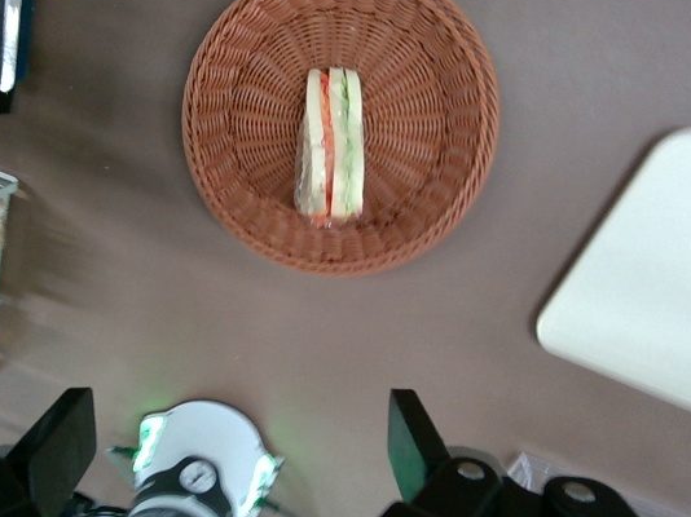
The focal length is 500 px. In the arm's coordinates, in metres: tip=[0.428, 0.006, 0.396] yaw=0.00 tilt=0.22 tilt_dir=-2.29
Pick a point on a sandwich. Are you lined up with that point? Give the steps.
Sandwich: pixel (329, 163)
Spot straight below the gripper: (314, 190)
Gap right in the picture ~ 0.011 m
Gap up in the picture ~ 0.020 m
Picture right, in the arm's axes = (cos(yaw), sin(yaw)) = (cos(0.00), sin(0.00)) = (1.000, 0.000)
Picture up, in the arm's axes = (-sin(yaw), cos(yaw)) = (0.000, 1.000)
Move = gap right * picture right + gap up * picture up = 0.011 * (1.000, 0.000) + 0.020 * (0.000, 1.000) = (0.011, 0.020) m
Target = tip + move = (0.428, 0.006) + (0.011, 0.020) = (0.439, 0.026) m
Length of the move = sqrt(0.011**2 + 0.020**2) = 0.023 m
Lined up (within 0.02 m)? 0.023 >= 0.02, so no
